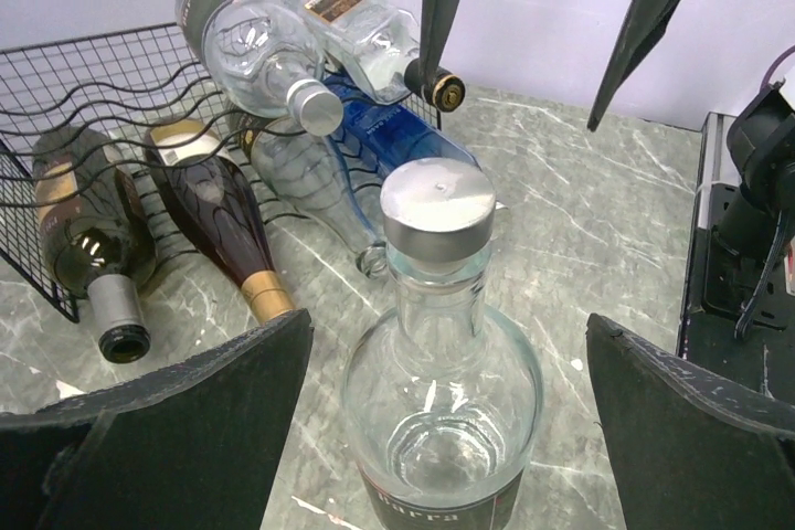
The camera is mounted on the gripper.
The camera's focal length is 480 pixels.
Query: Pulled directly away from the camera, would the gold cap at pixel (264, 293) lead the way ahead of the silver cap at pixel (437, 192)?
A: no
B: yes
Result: B
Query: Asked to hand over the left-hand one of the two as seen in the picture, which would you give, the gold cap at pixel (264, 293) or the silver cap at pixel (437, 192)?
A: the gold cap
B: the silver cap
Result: A
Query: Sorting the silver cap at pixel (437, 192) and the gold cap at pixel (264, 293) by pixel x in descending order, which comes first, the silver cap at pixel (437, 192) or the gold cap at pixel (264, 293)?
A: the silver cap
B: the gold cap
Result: A
